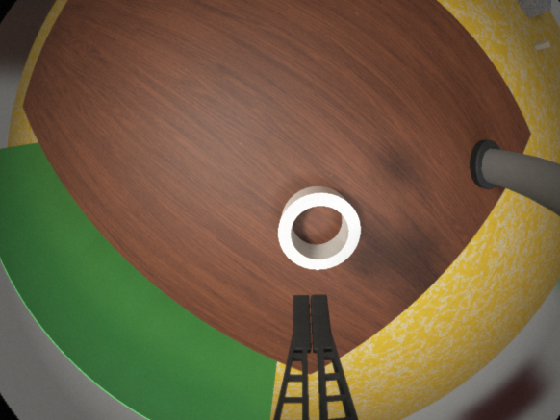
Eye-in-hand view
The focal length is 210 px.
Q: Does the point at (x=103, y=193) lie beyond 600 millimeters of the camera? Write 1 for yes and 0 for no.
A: 0
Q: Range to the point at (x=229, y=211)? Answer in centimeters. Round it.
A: About 32 centimeters from the camera.
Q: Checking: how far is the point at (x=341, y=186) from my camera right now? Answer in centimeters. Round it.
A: The point at (x=341, y=186) sits about 29 centimeters away.
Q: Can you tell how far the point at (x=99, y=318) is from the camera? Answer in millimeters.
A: I'd estimate 348 millimeters.
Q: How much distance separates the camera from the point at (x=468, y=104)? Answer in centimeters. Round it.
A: Roughly 23 centimeters.
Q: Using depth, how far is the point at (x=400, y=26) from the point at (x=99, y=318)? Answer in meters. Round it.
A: It's about 0.87 meters.
